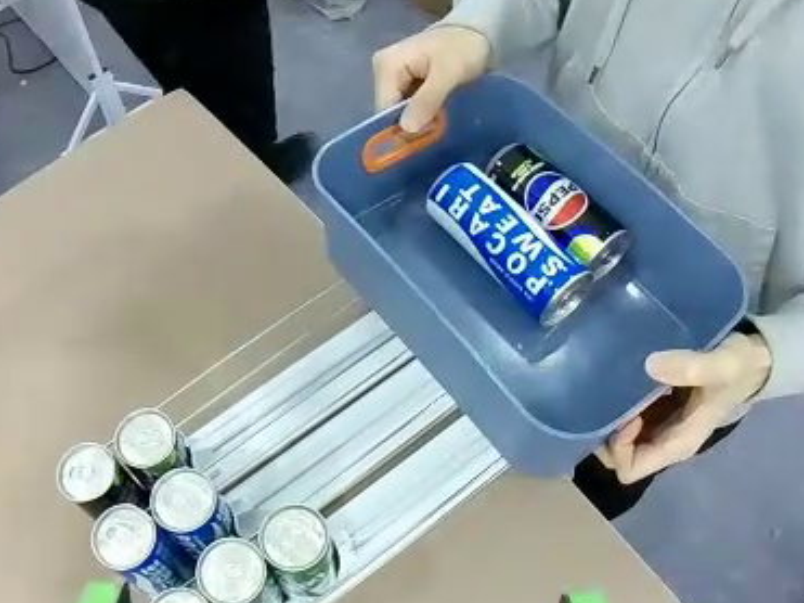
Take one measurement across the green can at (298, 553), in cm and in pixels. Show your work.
Physical size ≈ 4.8 cm
Edge pixels: (272, 567), (330, 538)
Size in pixels = √((330 - 272)² + (567 - 538)²) = 65 px
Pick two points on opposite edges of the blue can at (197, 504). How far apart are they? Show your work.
Physical size ≈ 5.0 cm
Edge pixels: (165, 530), (216, 490)
Size in pixels = √((216 - 165)² + (530 - 490)²) = 65 px
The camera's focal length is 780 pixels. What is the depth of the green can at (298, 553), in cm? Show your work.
Distance = focal length × physical size / size in pixels = 780 × 4.8 / 65 = 57.6 cm
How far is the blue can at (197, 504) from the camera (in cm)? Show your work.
Distance = focal length × physical size / size in pixels = 780 × 5.0 / 65 = 60.0 cm
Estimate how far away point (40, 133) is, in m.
2.126
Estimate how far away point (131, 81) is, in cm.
220.0
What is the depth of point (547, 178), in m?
0.555
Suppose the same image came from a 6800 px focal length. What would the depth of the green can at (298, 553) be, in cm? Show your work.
Distance = focal length × physical size / size in pixels = 6800 × 4.8 / 65 = 502.2 cm
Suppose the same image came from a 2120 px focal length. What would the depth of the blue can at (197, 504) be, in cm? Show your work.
Distance = focal length × physical size / size in pixels = 2120 × 5.0 / 65 = 163.1 cm
